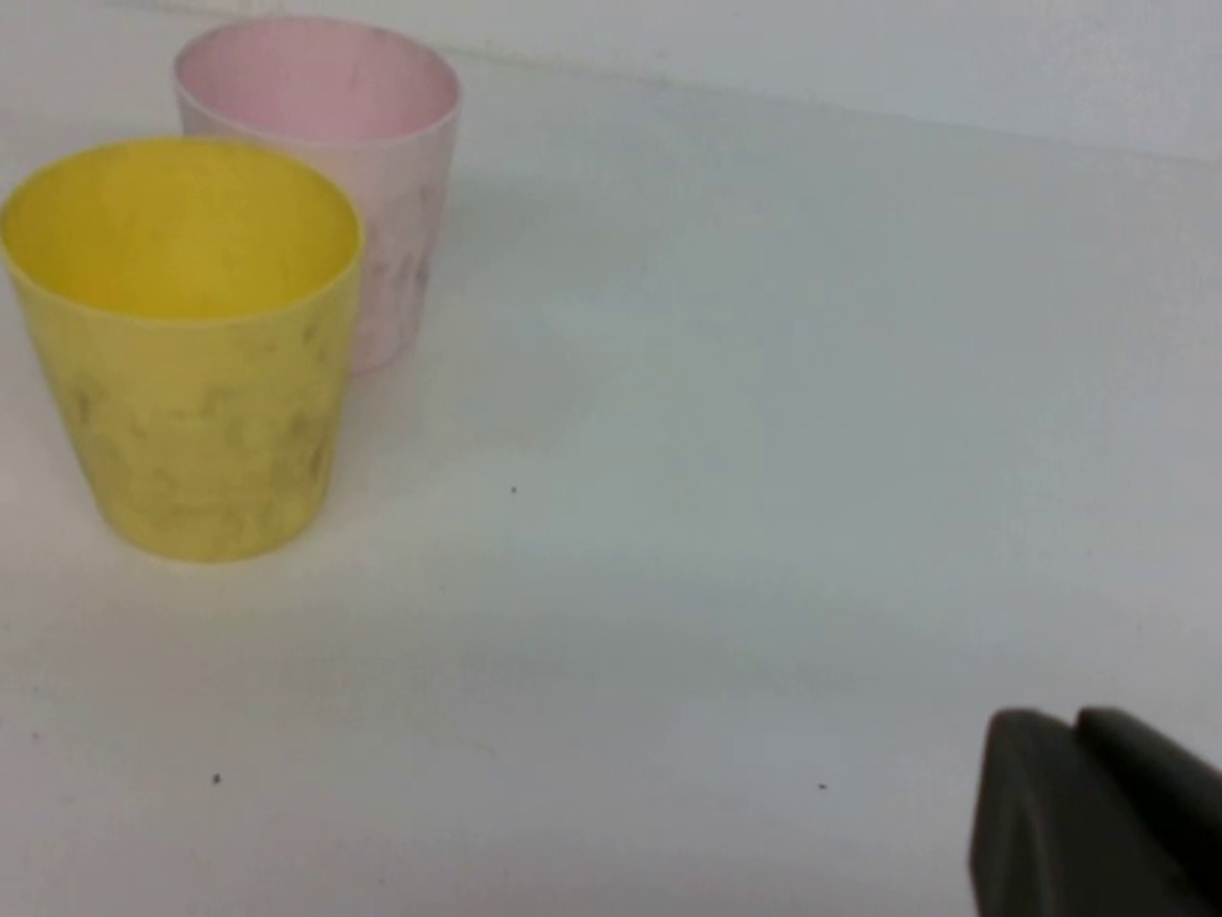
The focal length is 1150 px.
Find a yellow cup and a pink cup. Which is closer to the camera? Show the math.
Yellow cup: pixel (193, 352), depth ≈ 23.8 cm
Pink cup: pixel (354, 161), depth ≈ 29.7 cm
Comparison: 23.8 < 29.7
Answer: yellow cup
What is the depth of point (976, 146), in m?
0.563
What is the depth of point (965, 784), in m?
0.286
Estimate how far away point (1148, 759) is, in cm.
10.3
